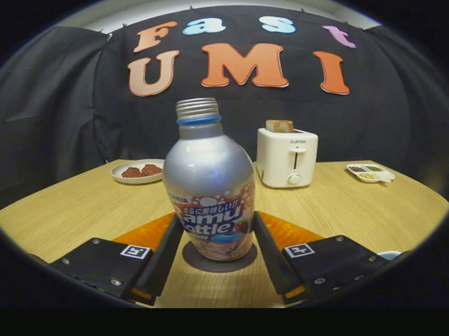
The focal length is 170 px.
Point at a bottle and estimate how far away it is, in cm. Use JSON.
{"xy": [209, 173], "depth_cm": 10.0}
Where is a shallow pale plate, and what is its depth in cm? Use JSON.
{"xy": [139, 163], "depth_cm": 65.5}
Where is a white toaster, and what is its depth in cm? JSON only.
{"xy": [285, 149], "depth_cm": 39.5}
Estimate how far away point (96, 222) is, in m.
0.278
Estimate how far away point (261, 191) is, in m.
0.418
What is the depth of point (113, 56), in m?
0.854
